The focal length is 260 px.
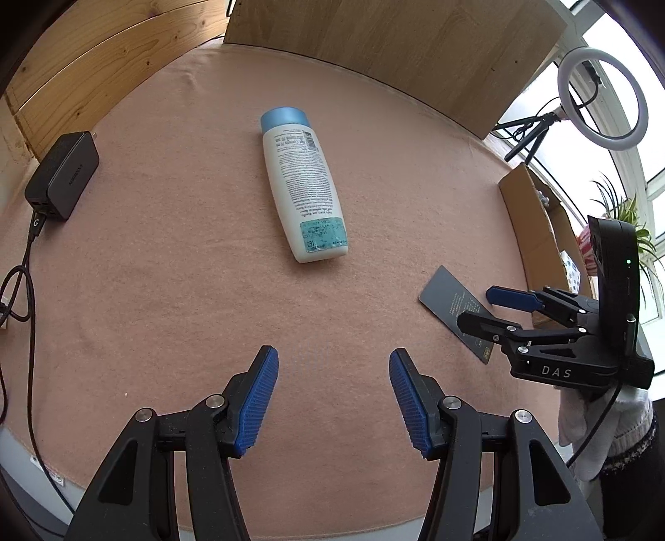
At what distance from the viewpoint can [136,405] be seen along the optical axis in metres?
0.10

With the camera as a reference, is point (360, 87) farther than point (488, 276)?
Yes

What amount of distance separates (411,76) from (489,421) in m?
0.50

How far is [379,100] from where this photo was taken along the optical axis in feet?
1.00

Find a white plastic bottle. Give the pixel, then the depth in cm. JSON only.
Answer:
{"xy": [303, 187], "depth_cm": 16.0}

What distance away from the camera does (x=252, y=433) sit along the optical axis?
0.07 m

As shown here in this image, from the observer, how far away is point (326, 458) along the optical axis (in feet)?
0.42

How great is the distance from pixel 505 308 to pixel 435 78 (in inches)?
16.16

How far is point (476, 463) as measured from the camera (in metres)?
0.05

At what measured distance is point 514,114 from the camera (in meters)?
0.44

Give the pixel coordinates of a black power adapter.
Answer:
(62, 174)

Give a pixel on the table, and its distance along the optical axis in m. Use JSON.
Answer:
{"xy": [175, 259], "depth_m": 0.138}

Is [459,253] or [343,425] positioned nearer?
[343,425]

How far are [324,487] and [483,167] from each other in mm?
474

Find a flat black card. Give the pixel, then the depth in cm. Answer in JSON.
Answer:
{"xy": [446, 297], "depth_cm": 20.4}

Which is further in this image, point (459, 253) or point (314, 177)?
point (459, 253)

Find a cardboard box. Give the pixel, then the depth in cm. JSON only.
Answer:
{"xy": [528, 221], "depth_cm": 28.0}

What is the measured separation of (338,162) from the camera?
0.713 ft

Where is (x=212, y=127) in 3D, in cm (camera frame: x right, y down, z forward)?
(-11.1, -14.2, 18.3)

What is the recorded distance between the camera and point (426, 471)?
5.68 inches

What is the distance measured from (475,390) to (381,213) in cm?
17.6

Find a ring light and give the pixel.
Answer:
(602,100)

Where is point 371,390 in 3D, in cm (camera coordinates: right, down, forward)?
(2.4, 6.9, 15.5)
